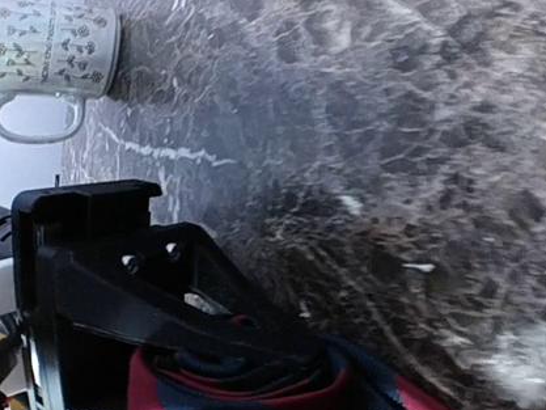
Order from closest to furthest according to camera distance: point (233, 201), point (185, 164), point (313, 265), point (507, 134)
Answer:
point (507, 134)
point (313, 265)
point (233, 201)
point (185, 164)

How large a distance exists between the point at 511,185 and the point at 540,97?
2.0 cm

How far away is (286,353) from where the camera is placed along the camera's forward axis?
0.111m

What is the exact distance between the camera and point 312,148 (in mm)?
144

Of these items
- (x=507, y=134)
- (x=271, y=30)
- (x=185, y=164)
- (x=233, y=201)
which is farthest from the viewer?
(x=185, y=164)

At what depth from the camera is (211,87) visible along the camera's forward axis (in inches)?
8.15

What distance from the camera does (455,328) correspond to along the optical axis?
0.098 meters

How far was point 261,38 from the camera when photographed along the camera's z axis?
17.1 cm

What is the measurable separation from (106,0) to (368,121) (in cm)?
42.2

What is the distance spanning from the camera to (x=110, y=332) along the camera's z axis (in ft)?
0.394

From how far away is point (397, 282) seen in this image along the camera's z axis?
0.114 m

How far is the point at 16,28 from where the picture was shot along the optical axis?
0.301m

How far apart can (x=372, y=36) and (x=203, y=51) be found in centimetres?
11.7

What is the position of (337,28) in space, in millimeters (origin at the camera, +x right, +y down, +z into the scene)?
(20, -56, 134)

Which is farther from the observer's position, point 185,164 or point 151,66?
point 151,66

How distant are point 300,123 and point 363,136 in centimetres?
3.1

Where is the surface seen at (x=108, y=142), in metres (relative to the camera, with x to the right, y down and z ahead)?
(-0.147, -0.057, 0.380)

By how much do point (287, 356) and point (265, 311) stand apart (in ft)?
0.072

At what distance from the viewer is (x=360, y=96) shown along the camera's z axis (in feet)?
0.413

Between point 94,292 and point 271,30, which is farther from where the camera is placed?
point 271,30

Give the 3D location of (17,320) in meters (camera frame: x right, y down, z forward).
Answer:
(-0.095, 0.041, 0.144)

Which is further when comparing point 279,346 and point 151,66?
point 151,66

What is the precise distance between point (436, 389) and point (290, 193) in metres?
0.081
